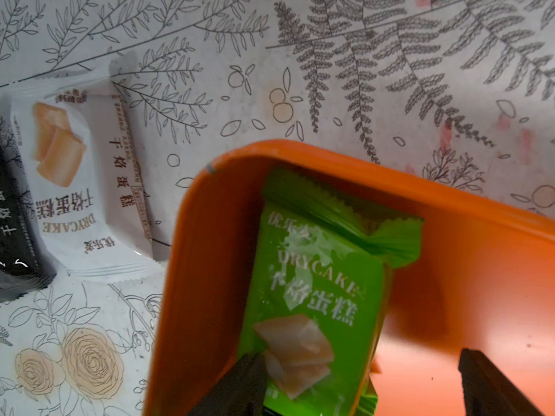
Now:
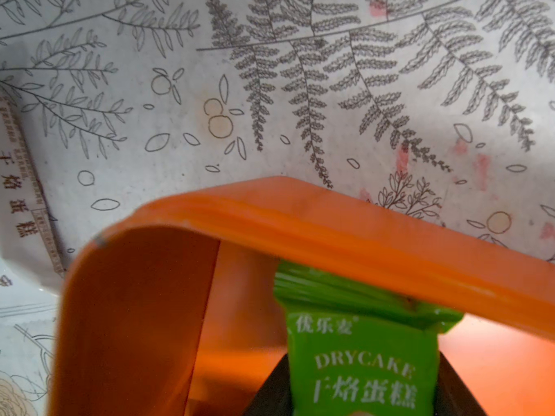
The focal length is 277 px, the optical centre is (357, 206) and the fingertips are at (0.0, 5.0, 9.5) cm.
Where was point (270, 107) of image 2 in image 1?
[325, 93]
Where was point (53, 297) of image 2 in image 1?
[143, 258]
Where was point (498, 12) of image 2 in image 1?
out of view
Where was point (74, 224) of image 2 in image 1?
[161, 200]
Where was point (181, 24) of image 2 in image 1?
[254, 28]
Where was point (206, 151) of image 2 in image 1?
[270, 134]
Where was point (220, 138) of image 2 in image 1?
[282, 122]
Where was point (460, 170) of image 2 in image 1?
[503, 145]
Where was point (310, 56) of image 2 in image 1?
[361, 46]
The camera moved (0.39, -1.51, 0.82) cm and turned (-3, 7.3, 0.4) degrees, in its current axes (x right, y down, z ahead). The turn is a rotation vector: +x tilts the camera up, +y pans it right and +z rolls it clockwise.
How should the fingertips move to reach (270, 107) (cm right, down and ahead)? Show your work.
Match in image 1: (325, 93)
Lens distortion: small
Corrected for the turn = (325, 93) rotated by (3, -7.3, -0.4) degrees = (286, 73)
Shift in y = 73 − 107 = -34 px
Pixels from centre = 73 − 206 = -133 px
Depth = (focal length × move down − pixels from centre × move ahead) ÷ shift = (277 × (-1.51) − (-133) × 0.82) ÷ (-34) = (-418.27 − (-109.06)) ÷ (-34) = -309.21 ÷ (-34) = 9.1 cm
Right of the camera ≈ -2.9 cm
Down from the camera ≈ -3.0 cm
From the fingertips = (right, down, depth) − fingertips = (-2.9, -3.0, 9.1) − (0.0, 5.0, 9.5) = (-2.9, -8.0, -0.4) cm
Between the fingers? no
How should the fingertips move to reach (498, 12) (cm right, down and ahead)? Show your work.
Match in image 1: out of view, so can't triangulate
Estimated depth ≈ 9.0 cm
Right of the camera ≈ 4.6 cm
Down from the camera ≈ -5.9 cm
From the fingertips = (right, down, depth) − fingertips = (4.6, -5.9, 9.0) − (0.0, 5.0, 9.5) = (4.6, -10.9, -0.5) cm
Between the fingers? no
